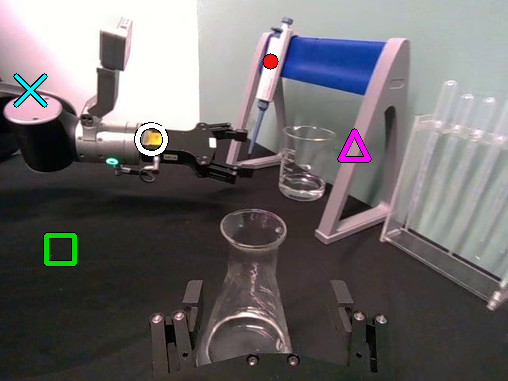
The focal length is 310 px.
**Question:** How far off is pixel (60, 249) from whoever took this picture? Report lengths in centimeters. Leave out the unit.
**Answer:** 40.0

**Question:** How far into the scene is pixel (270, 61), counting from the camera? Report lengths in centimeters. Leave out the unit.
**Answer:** 52.9

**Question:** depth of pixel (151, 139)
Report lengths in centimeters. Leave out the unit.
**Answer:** 40.5

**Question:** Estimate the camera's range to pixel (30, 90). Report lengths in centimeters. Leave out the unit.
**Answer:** 39.4

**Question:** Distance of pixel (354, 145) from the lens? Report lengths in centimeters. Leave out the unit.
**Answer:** 41.0

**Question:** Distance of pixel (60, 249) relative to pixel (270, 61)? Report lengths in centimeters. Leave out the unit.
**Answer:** 42.7

